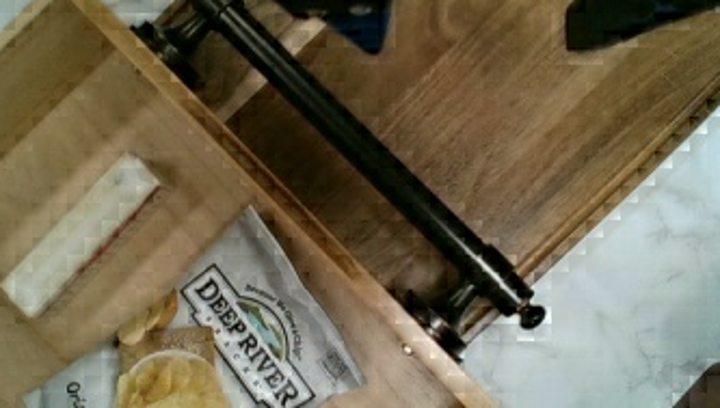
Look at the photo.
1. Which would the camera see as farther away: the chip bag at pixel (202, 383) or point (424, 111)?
point (424, 111)
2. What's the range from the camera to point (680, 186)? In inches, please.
17.6 inches
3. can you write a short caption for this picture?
a bag of deep river chips and a pale bar-shaped item sit in an open wooden drawer with a dark handle.
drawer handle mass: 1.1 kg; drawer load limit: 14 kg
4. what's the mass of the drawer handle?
the drawer handle's mass is 1.1 kg.
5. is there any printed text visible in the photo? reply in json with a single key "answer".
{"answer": "yes"}
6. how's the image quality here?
it's a bit soft and blocky, with visible compression artifacts.
